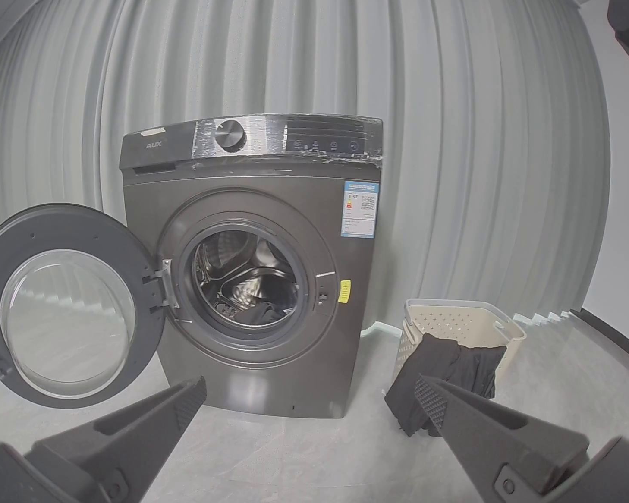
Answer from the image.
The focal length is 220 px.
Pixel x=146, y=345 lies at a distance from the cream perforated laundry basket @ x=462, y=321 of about 103.3 cm.
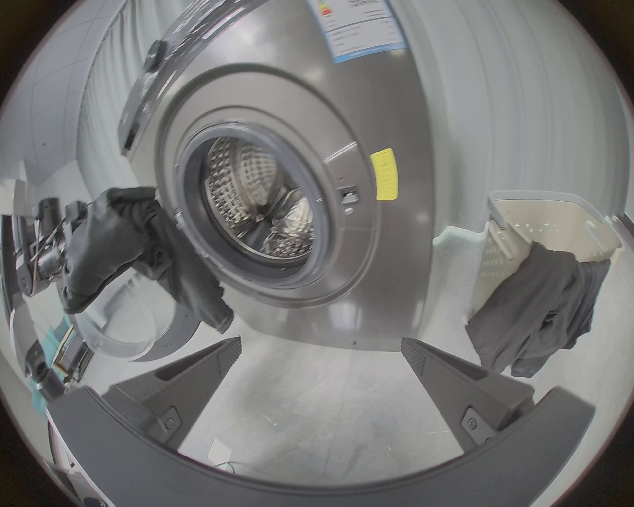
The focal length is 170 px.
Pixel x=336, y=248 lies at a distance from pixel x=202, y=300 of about 21.7 cm.
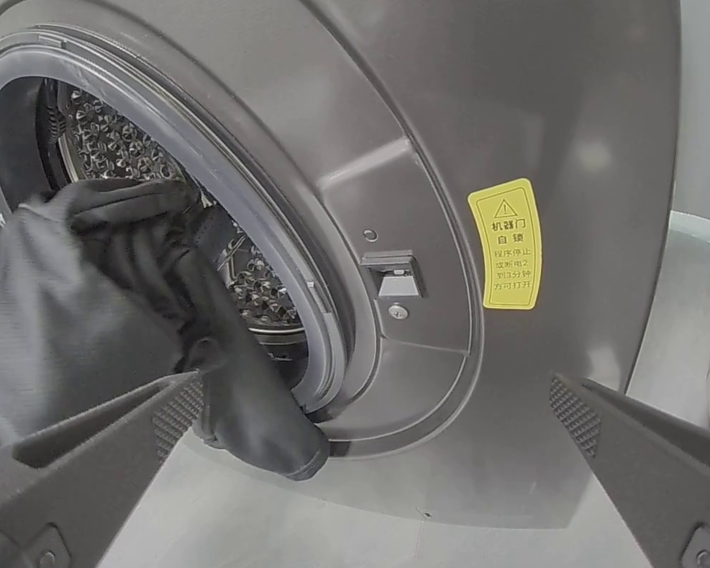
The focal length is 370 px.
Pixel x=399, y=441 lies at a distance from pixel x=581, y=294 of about 19.1 cm.
